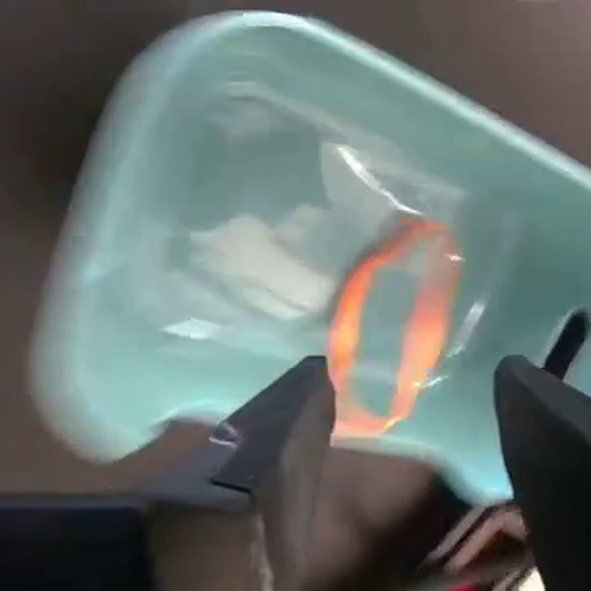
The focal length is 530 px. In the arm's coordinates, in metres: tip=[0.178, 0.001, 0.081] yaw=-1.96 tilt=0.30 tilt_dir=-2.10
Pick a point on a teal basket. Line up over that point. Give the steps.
Teal basket: at (281, 142)
Going straight down, the gripper lands at: (325, 252)
Error right in the picture ~ -0.014 m
Error up in the picture ~ 0.039 m
Picture right, in the arm's axes = (cos(yaw), sin(yaw)) = (cos(-1.96), sin(-1.96)) = (-0.379, -0.925)
Picture up, in the arm's axes = (-sin(yaw), cos(yaw)) = (0.925, -0.379)
Move = error right * picture right + error up * picture up = -0.014 * (-0.379, -0.925) + 0.039 * (0.925, -0.379) = (0.041, -0.002) m
Goal = tip + move = (0.178, 0.001) + (0.041, -0.002) = (0.219, -0.001) m
Distance to move = sqrt(0.041**2 + (-0.002)**2) = 0.041 m
Already lined up (within 0.02 m)? 0.041 >= 0.02, so no
